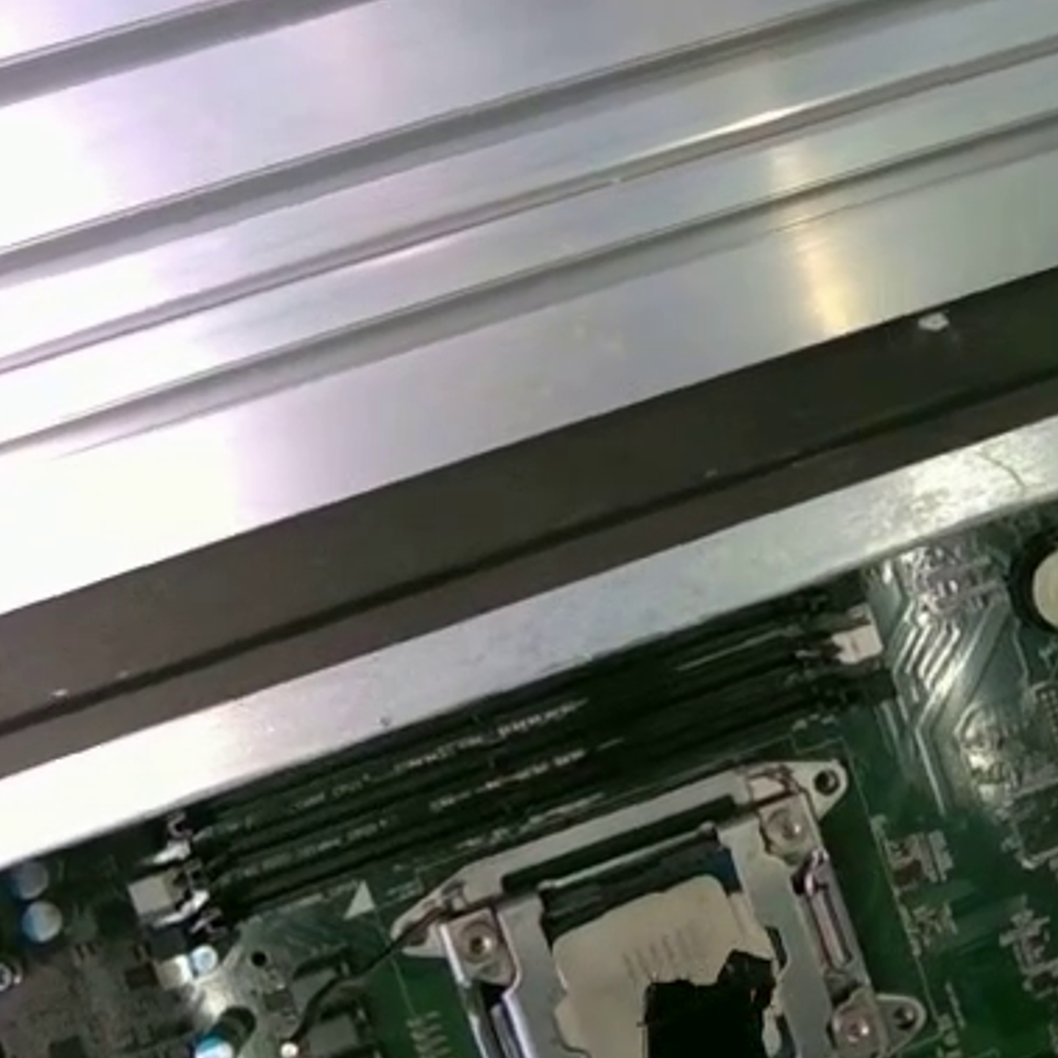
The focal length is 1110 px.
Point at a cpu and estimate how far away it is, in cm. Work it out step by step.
Location: (640, 947)
Edge pixels: (561, 1038), (725, 891)
Apparent size = sqrt((725 - 561)^2 + (1038 - 891)^2) = 220 px
Physical size: about 4.6 cm
Depth = focal length * physical size / apparent size = 1110 * 4.6 / 220 = 23.2 cm
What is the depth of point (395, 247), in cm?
25.3
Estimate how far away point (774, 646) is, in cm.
24.2
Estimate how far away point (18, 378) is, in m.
0.244
